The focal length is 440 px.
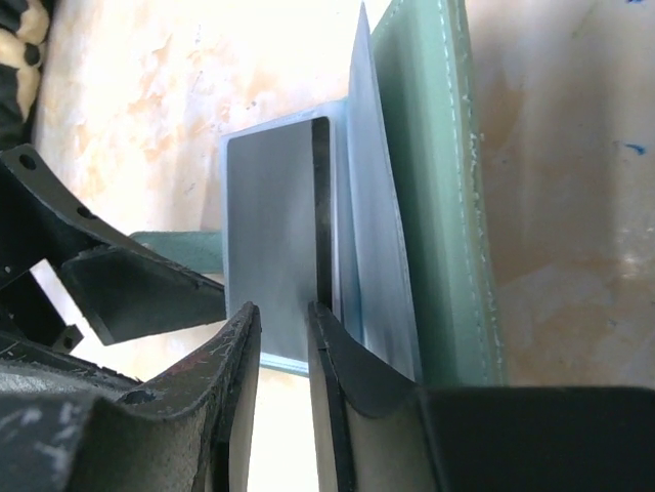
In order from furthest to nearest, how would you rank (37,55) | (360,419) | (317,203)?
(37,55), (317,203), (360,419)

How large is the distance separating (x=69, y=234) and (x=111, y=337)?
2.12 inches

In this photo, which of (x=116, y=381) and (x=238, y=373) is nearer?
(x=238, y=373)

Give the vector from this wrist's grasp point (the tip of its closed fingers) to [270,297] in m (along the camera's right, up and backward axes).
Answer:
(-0.008, 0.001, -0.024)

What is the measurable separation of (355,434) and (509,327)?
0.259 ft

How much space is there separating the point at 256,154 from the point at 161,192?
0.381ft

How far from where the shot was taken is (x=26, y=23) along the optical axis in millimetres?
397

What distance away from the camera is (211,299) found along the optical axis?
191 millimetres

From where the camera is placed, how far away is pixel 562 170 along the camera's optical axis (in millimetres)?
115

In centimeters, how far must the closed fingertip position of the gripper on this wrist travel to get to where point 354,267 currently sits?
2.7

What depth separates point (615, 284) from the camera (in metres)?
0.11

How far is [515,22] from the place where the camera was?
0.12 meters

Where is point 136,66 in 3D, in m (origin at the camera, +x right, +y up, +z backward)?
(-0.129, 0.121, -0.289)

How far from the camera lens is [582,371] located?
0.11 metres

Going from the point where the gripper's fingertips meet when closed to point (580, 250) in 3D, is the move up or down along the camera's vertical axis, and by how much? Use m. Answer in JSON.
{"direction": "up", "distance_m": 0.020}

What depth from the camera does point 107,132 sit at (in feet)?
1.06

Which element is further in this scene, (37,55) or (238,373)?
(37,55)

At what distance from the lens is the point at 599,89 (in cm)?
11.0

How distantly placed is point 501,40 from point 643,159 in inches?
1.92

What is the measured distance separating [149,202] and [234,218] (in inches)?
4.63

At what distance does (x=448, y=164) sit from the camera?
3.87 inches

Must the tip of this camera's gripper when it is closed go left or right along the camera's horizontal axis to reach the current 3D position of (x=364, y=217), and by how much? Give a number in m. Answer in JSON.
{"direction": "right", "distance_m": 0.026}

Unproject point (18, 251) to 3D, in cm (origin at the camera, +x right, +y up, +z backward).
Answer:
(-13.4, -0.2, -18.1)

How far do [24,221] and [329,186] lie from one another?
13.7 centimetres

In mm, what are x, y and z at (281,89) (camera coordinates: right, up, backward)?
(-20, 67, -188)

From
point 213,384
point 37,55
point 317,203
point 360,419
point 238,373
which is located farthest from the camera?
point 37,55

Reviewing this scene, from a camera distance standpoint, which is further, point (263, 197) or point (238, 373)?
point (263, 197)
